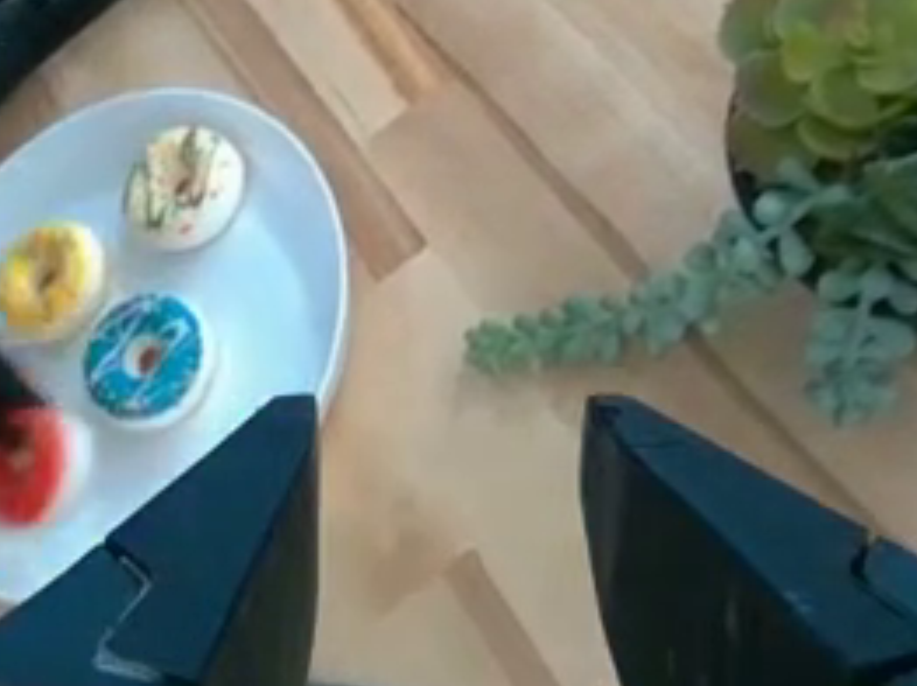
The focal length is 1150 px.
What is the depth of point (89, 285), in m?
0.414
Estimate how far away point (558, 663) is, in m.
0.318
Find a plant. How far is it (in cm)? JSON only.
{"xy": [841, 22], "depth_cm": 27.4}
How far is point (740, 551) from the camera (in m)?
0.073
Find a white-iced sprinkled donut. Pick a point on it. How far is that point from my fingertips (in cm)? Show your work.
Where the fingertips would meet: pixel (473, 462), depth ~ 10.9 cm
White-iced sprinkled donut: pixel (187, 176), depth ~ 41.8 cm
Ahead = object depth - fingertip depth = 41.8 - 10.9 = 30.9 cm
Right of the fingertips ~ -7.5 cm
Down from the fingertips ~ -5.2 cm
Straight-line distance = sqrt(ahead**2 + right**2 + down**2) = sqrt(30.9**2 + (-7.5)**2 + (-5.2)**2) = 32.2 cm
